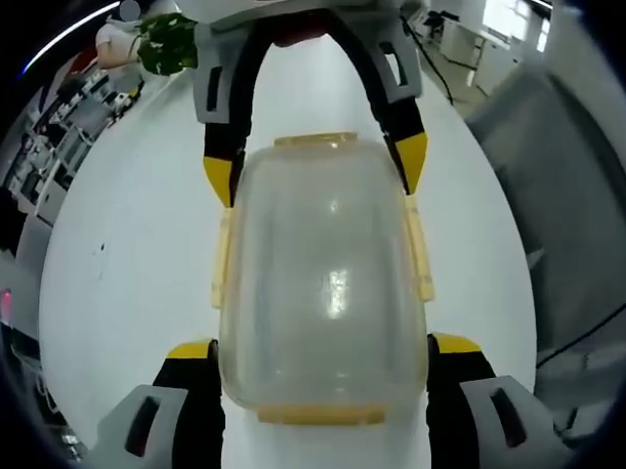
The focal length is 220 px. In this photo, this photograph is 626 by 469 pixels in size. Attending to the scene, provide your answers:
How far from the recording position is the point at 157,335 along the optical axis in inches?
6.56

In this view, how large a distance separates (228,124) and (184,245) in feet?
0.501

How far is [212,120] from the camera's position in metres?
0.106

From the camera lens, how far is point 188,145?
0.285m

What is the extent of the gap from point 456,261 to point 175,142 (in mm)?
435

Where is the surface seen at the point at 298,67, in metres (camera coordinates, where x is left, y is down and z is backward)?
(0.036, -0.364, -0.369)

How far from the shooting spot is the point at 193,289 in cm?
18.5

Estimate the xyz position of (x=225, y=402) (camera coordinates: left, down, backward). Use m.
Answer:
(0.079, 0.147, -0.137)

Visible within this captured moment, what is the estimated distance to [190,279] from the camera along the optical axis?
190 mm

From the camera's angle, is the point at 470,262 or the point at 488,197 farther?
the point at 488,197

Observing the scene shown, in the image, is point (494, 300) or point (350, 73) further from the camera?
point (350, 73)

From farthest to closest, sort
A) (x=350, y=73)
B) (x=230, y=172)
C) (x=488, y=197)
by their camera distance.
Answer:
(x=350, y=73)
(x=488, y=197)
(x=230, y=172)

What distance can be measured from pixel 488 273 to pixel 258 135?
318mm

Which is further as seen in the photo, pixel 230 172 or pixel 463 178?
pixel 463 178

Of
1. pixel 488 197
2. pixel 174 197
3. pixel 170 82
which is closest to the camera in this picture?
pixel 488 197

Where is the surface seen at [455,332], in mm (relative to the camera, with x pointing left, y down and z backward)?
(-122, 84, -144)

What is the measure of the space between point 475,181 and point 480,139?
4.75 inches

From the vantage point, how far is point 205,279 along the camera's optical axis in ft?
0.619

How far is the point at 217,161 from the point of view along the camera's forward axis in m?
0.124

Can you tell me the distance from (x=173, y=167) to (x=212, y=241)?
165mm

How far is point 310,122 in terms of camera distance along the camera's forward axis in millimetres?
267

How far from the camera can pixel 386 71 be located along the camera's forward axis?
3.41 inches

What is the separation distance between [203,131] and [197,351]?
13.20 inches
